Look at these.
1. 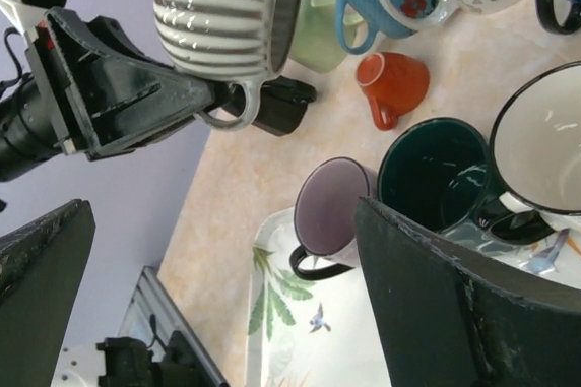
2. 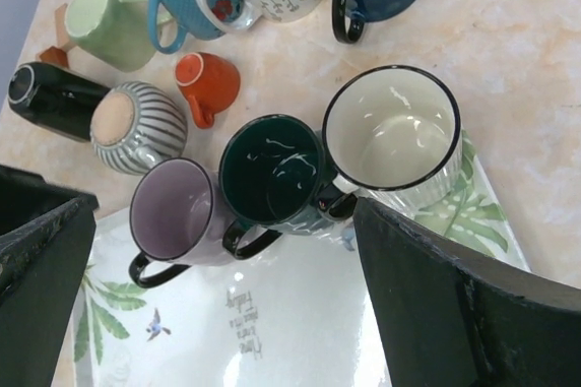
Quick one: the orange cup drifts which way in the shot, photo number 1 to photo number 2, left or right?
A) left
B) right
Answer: A)
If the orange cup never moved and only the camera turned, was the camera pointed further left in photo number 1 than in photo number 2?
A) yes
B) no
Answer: A)
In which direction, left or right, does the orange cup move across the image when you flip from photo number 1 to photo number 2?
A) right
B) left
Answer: B)
